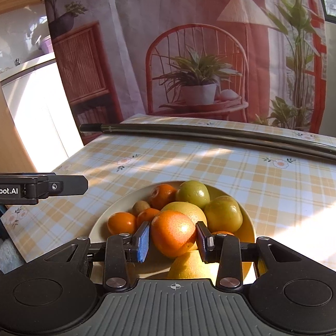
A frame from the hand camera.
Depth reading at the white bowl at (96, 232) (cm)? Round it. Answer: From the viewpoint of this photo, the white bowl at (96, 232) is 23 centimeters away.
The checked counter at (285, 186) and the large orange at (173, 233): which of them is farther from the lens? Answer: Between the checked counter at (285, 186) and the large orange at (173, 233), the more distant from the lens is the checked counter.
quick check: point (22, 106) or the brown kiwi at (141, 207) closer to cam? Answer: Of the brown kiwi at (141, 207) and point (22, 106), the one nearer the lens is the brown kiwi at (141, 207).
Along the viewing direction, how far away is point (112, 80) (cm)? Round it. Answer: From where the picture was taken, point (112, 80) is about 66 centimeters away.
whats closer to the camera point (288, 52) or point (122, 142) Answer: Comparing how far point (288, 52) and point (122, 142) are from the camera, the nearer is point (122, 142).
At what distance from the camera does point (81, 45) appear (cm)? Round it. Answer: Point (81, 45) is at a depth of 56 centimeters.
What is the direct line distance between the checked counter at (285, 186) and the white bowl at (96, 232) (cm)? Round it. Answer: distance from the checked counter at (285, 186) to the white bowl at (96, 232) is roughly 29 centimeters
